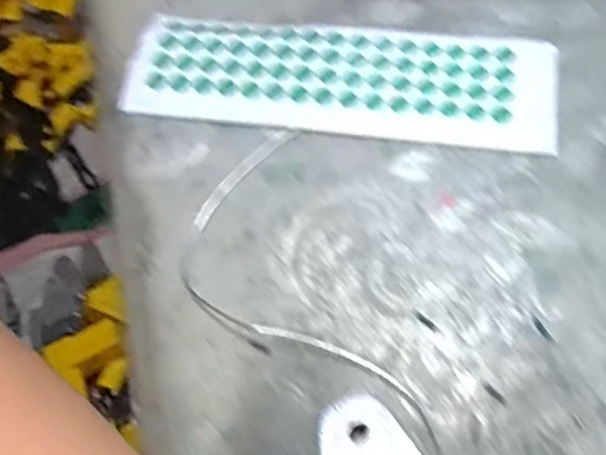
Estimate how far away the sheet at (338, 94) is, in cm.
34.7
